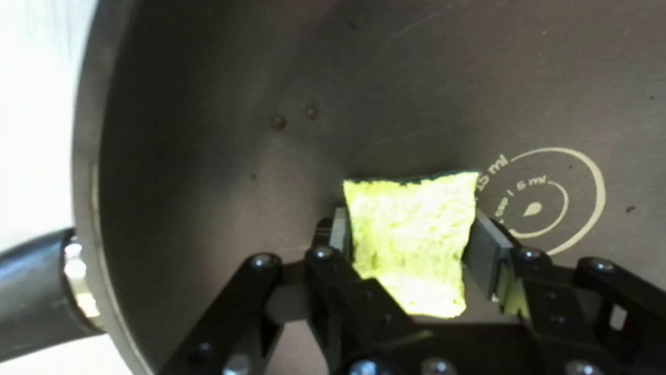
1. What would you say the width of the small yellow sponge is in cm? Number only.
4.4
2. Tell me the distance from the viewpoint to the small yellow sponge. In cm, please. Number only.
14.7
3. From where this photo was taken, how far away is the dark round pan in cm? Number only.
14.2
